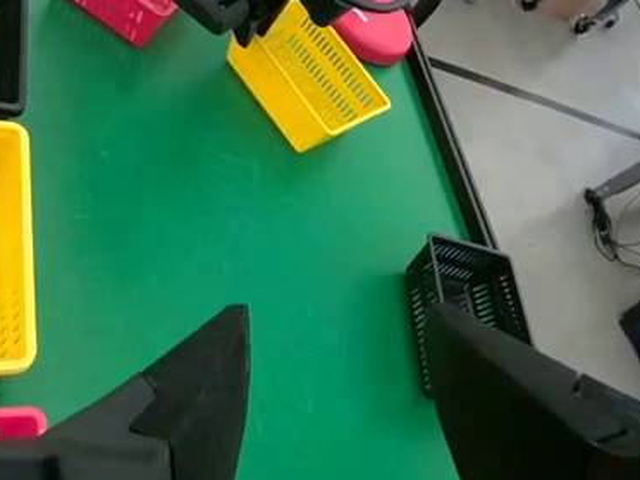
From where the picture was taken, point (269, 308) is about 17.7 inches away.
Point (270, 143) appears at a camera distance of 21.1 inches.
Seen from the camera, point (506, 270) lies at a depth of 22.4 inches.
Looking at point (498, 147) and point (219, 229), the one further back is point (498, 147).
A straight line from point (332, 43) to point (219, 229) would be 10.0 inches long.
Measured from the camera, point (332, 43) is 22.9 inches away.
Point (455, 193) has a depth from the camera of 26.3 inches.
